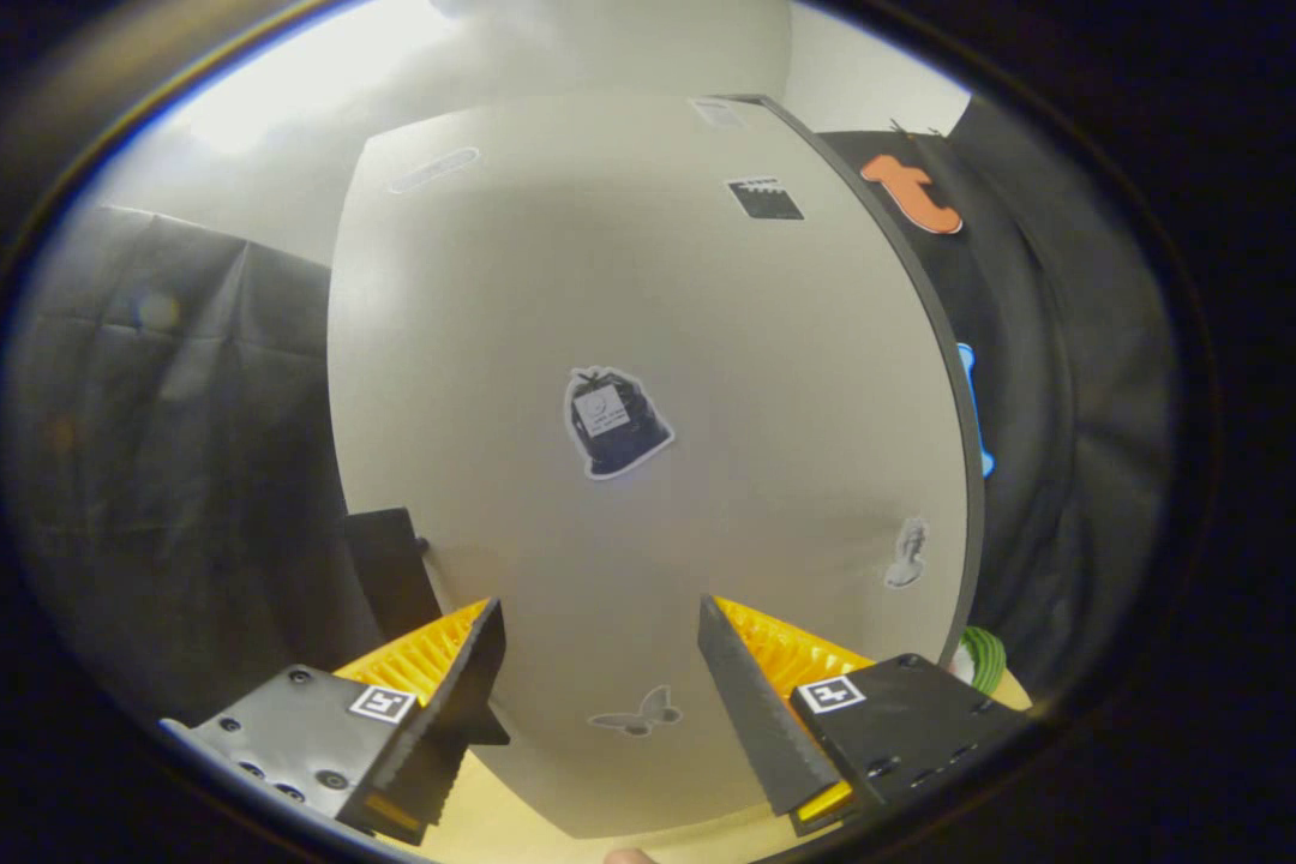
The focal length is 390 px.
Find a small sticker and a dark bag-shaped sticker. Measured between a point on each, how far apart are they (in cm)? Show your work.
Small sticker: pixel (831, 694), depth: about 6.3 cm
Dark bag-shaped sticker: pixel (618, 427), depth: about 19.0 cm
Gap across the image: about 9.1 cm
Depth gap = 19.0 - 6.3 = 12.7 cm
Total distance = sqrt(gap across the image^2 + depth gap^2) = sqrt(9.1^2 + 12.7^2) = 15.6 cm
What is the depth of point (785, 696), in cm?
7.2
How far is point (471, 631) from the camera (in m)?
0.12
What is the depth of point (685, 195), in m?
0.19
